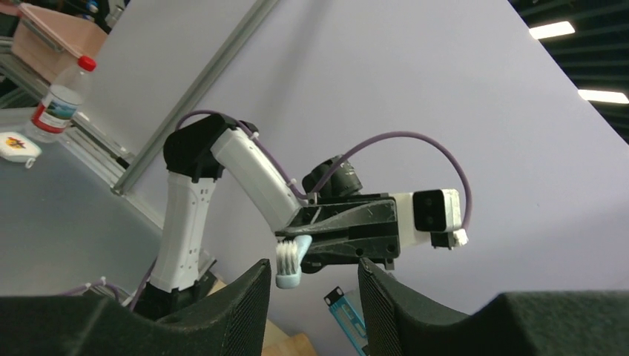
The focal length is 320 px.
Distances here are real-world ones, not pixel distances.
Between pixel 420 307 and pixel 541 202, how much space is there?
2.716 ft

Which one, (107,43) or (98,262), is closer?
(98,262)

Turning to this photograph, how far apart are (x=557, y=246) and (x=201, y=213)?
0.813m

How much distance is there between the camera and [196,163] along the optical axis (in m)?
0.485

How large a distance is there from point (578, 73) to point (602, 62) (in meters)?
0.174

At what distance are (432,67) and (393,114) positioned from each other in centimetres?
12.8

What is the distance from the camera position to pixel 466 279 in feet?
2.690

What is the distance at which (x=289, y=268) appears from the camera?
0.429ft

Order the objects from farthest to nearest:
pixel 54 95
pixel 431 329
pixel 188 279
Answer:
1. pixel 54 95
2. pixel 188 279
3. pixel 431 329

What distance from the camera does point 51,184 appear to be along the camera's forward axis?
68.9 cm

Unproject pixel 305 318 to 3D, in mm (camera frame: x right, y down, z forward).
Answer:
(-40, 385, 905)

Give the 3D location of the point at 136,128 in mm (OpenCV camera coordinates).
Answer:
(-518, -151, 902)

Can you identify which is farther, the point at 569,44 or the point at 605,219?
the point at 569,44

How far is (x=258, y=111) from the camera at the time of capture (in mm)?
755

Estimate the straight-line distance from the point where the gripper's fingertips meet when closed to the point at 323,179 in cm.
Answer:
27.1

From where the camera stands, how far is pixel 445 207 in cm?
30.7

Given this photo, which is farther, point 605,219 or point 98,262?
point 605,219

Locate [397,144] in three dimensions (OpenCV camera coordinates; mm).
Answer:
(180, -87, 743)

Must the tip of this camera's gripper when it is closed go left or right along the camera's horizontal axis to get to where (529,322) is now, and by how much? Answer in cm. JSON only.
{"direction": "right", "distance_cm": 2.5}

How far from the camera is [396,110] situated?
2.370 ft

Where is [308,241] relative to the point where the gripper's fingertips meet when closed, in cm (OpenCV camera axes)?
(-0.7, 1.5, 13.0)

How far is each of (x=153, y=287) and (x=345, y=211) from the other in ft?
1.306

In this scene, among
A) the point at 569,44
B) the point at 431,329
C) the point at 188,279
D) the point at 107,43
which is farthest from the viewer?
the point at 569,44

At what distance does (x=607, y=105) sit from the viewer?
241.9cm

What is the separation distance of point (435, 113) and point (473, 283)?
0.447 meters

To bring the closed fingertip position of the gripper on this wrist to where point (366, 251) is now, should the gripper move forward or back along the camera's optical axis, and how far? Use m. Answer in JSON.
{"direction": "forward", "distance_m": 0.166}

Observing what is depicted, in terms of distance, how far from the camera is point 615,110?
2.341 meters
